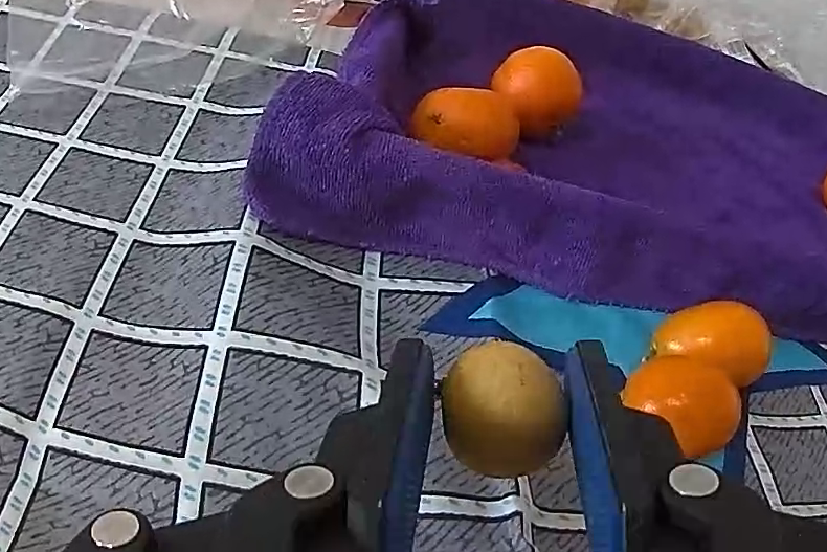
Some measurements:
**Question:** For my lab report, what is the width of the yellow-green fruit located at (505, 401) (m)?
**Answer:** Around 0.021 m across.

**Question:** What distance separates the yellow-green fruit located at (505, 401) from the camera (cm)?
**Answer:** 10.3 cm from the camera.

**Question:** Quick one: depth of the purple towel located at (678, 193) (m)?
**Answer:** 0.294 m or so.

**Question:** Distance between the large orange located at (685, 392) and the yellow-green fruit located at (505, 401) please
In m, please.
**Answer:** About 0.087 m.

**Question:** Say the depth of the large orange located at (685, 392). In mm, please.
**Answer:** Roughly 170 mm from the viewpoint.

